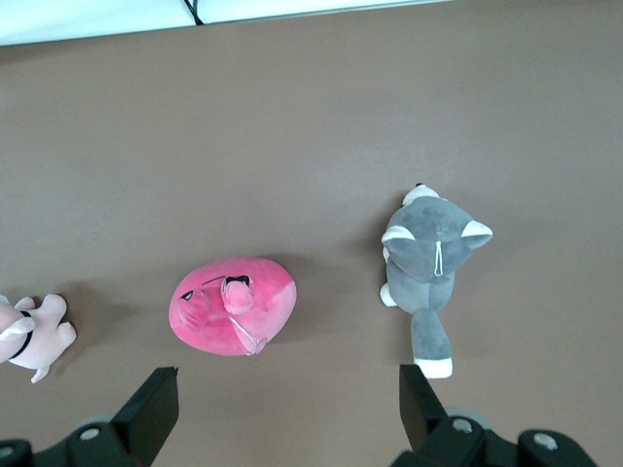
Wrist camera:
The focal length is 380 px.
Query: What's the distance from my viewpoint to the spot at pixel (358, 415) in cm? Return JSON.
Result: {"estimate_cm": 64.9}
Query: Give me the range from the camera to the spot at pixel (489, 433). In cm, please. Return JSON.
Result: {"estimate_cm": 10.5}
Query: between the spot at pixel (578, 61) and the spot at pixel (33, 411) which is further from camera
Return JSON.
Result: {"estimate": "spot at pixel (33, 411)"}
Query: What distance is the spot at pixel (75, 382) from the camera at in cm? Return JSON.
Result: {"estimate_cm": 67.2}
